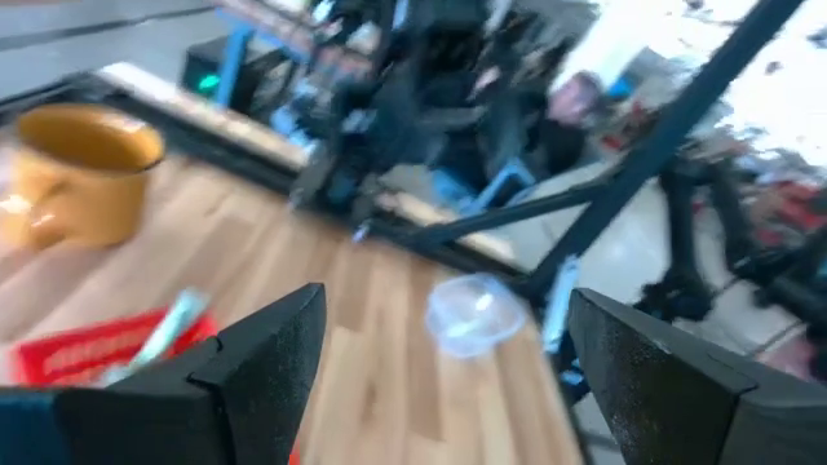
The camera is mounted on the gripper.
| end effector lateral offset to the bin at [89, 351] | 9.1 in left |
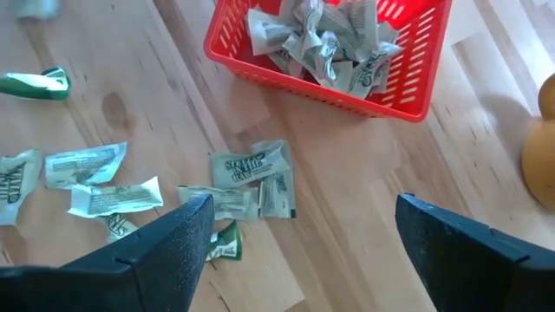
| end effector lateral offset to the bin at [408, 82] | 3.3 in right |
